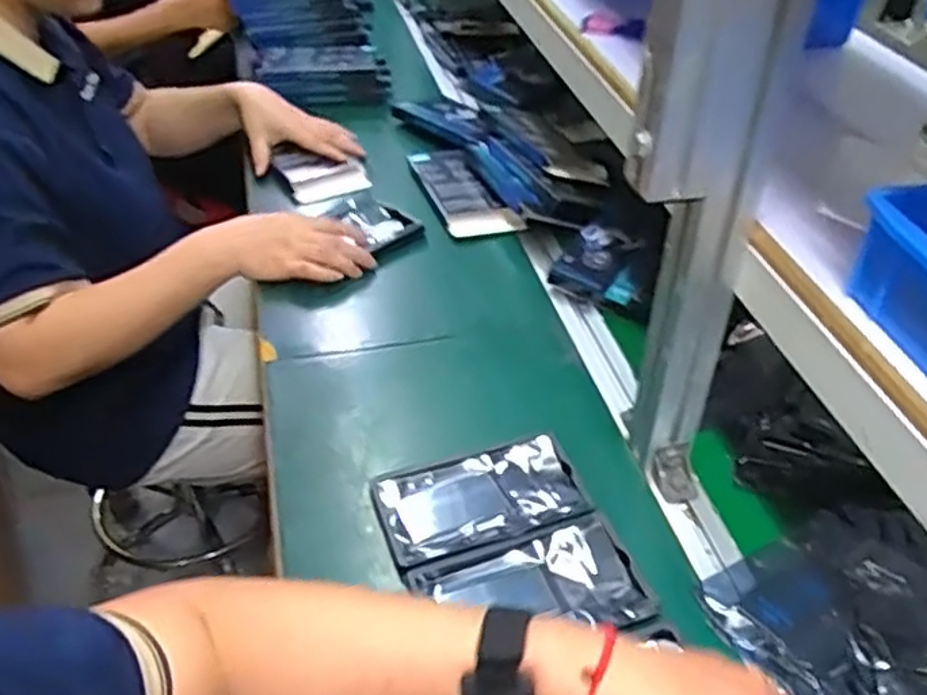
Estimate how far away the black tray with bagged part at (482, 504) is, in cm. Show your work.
Edge pixels: (382, 529), (574, 472)
True size ≈ 15.8 cm
Size in the image = √((574 - 382)² + (529 - 472)²) = 200 px
Focal length ≈ 800 px
Depth = focal length · true size / size in the image = 800 · 15.8 / 200 = 63.2 cm
